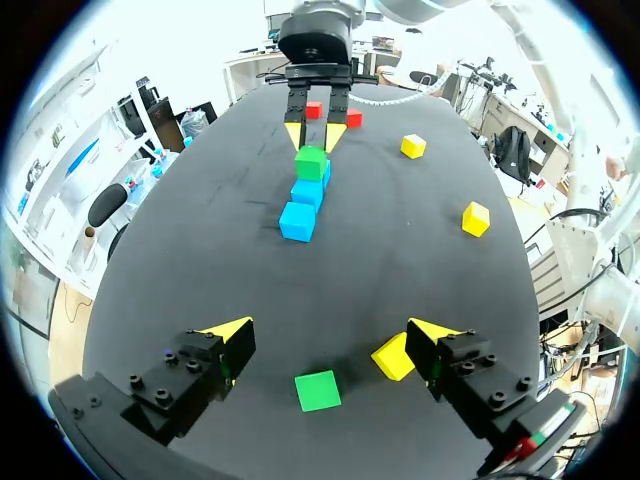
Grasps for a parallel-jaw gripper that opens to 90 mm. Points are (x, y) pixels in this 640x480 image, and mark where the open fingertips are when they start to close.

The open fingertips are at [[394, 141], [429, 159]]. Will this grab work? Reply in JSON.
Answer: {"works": true}

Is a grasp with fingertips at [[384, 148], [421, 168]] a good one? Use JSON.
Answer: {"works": false, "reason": "misses"}

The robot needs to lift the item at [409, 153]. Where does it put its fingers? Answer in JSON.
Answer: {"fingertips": [[400, 139], [424, 162]]}

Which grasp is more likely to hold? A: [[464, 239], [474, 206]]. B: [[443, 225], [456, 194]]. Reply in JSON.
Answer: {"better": "A", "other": "misses"}

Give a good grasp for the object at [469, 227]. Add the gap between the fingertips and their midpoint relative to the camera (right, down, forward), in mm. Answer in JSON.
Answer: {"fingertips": [[457, 215], [486, 230]], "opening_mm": 51, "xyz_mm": [198, -30, 242]}

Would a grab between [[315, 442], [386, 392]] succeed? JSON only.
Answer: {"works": false, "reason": "misses"}

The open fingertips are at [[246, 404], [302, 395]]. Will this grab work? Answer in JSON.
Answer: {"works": false, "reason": "finger_hits_object"}

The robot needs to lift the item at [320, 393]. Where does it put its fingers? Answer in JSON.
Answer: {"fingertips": [[289, 392], [348, 381]]}

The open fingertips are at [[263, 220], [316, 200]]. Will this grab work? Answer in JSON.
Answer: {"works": false, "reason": "slips"}

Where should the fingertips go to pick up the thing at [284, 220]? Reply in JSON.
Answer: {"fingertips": [[277, 223], [322, 230]]}

